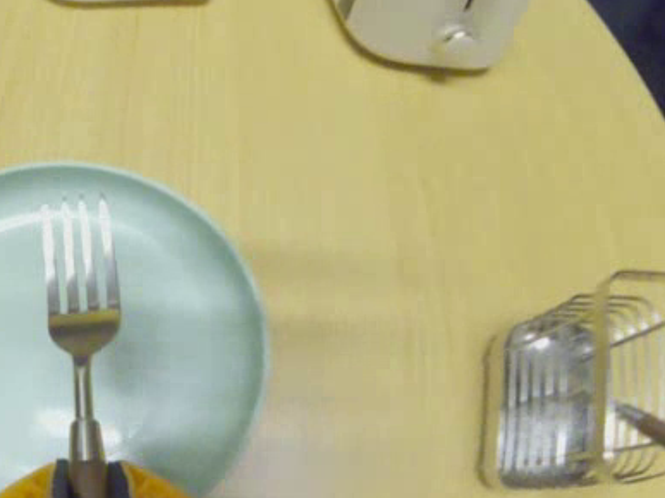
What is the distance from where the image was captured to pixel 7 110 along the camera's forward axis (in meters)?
0.30

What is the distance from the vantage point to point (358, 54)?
0.40m

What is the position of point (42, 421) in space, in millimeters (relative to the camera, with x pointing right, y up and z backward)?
(-128, -96, -222)

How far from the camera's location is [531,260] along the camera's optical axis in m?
0.35

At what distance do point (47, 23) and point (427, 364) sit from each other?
375mm

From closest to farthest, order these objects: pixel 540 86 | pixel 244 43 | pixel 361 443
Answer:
1. pixel 361 443
2. pixel 244 43
3. pixel 540 86

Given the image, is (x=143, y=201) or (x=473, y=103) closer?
(x=143, y=201)

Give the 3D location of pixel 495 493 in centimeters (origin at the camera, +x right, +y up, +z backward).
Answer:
(10.8, -15.1, -27.5)

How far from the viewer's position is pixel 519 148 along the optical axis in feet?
1.32

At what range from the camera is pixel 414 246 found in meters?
0.33

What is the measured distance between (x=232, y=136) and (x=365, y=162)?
0.09m

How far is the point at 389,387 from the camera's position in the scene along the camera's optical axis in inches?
11.24

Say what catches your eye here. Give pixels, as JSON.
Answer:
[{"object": "silver metal fork", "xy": [81, 287]}]

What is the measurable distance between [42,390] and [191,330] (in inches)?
3.18

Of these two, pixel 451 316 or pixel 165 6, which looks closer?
pixel 451 316

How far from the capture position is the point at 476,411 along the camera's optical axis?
0.965 ft

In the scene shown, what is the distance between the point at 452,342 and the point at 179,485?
17.0 cm

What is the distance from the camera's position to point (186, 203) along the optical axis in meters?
0.27
